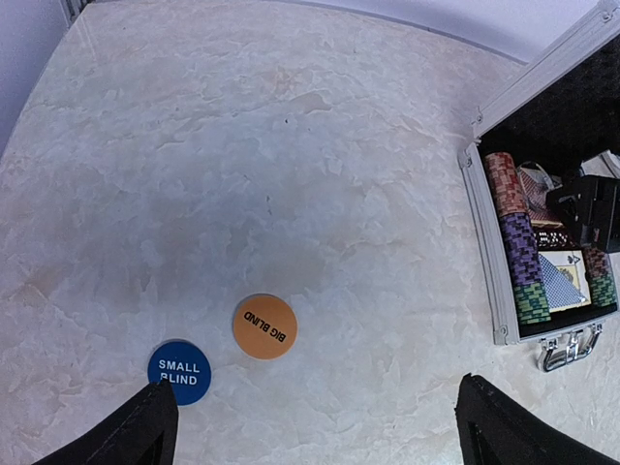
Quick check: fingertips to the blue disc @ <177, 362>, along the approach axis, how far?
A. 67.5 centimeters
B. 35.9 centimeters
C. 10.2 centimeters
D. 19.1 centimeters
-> C.
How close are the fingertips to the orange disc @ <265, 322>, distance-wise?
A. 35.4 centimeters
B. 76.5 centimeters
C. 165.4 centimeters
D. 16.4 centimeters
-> D.
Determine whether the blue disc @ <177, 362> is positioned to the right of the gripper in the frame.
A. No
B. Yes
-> A.
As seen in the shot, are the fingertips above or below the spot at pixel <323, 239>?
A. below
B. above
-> A.
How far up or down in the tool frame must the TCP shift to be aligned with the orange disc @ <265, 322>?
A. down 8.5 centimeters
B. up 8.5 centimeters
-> A.
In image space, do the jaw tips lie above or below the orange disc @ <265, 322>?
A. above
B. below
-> B.
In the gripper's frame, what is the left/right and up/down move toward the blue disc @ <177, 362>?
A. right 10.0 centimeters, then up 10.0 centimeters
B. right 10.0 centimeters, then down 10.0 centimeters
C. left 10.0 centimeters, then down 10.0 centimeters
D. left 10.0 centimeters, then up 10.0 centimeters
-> C.
